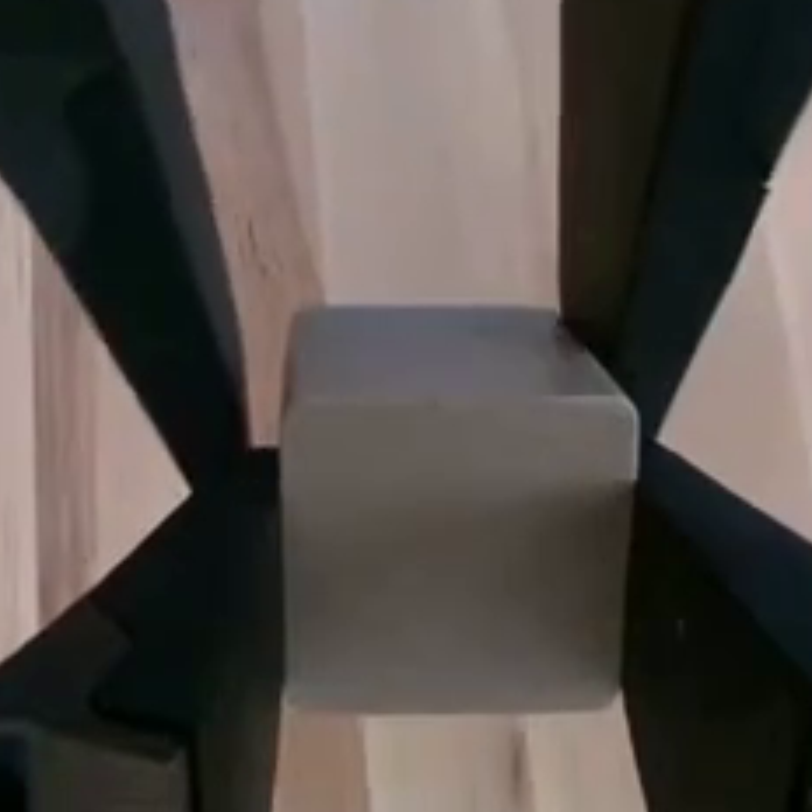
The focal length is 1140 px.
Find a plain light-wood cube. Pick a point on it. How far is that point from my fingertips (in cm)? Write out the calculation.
Where the fingertips would meet: pixel (436, 495), depth ≈ 10.9 cm
Plain light-wood cube: pixel (453, 509), depth ≈ 9.8 cm
Ahead = object depth - fingertip depth = 9.8 - 10.9 = -1.1 cm
Right of the fingertips ≈ 0.0 cm
Down from the fingertips ≈ -0.1 cm
Total distance = sqrt(ahead^2 + right^2 + down^2) = sqrt((-1.1)^2 + 0.0^2 + (-0.1)^2) = 1.1 cm
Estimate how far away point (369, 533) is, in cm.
9.8
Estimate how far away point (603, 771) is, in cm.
30.9
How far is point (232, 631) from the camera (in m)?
0.08
